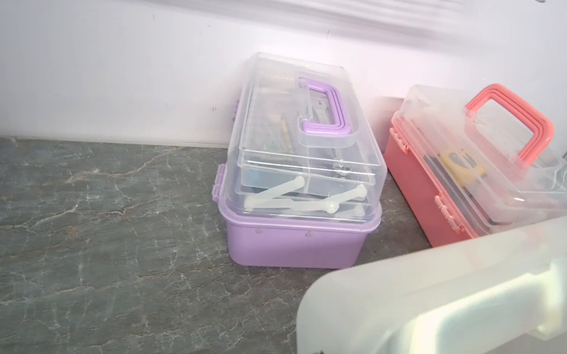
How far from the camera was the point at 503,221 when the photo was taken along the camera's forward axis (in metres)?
0.279

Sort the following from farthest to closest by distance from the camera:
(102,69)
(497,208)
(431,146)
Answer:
(102,69) → (431,146) → (497,208)

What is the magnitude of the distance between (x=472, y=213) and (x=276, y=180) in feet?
0.706

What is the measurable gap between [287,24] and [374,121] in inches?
8.20

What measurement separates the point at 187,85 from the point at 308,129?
0.781ft

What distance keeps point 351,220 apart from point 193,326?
165mm

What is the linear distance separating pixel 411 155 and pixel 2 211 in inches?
18.68

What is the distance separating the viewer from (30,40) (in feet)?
1.347

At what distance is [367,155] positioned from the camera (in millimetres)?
274

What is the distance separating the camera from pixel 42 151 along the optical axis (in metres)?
0.425

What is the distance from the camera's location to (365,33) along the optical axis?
450 millimetres

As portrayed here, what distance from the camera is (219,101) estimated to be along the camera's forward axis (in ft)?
1.566

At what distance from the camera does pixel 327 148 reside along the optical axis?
29.0cm

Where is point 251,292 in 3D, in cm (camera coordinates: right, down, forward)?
(-3.0, 10.8, 29.5)

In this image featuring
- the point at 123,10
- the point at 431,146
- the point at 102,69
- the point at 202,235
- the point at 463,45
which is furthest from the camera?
the point at 463,45

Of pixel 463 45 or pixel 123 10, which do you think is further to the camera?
pixel 463 45

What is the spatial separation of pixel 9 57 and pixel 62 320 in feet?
1.043

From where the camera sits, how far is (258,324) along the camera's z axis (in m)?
0.270

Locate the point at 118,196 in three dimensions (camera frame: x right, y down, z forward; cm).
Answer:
(-18.6, 2.4, 37.8)

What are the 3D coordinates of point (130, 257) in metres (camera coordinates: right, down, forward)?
(-0.148, 0.076, 0.316)

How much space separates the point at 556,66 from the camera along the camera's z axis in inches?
20.00

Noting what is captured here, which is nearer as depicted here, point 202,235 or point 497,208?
point 497,208
